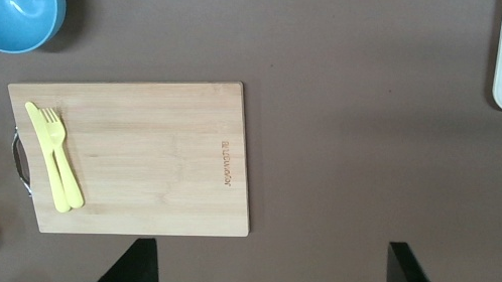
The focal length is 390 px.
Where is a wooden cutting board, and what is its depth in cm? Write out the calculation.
Position in the image: (156, 149)
Opposite edges: (28, 160), (245, 159)
Apparent span = √((245 - 28)² + (160 - 159)²) = 217 px
Physical span ≈ 32.5 cm
Depth = focal length × physical span / apparent span = 390 × 32.5 / 217 = 58.4 cm
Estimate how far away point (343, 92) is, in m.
0.548
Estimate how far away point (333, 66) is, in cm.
53.9
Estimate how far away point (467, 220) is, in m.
0.596
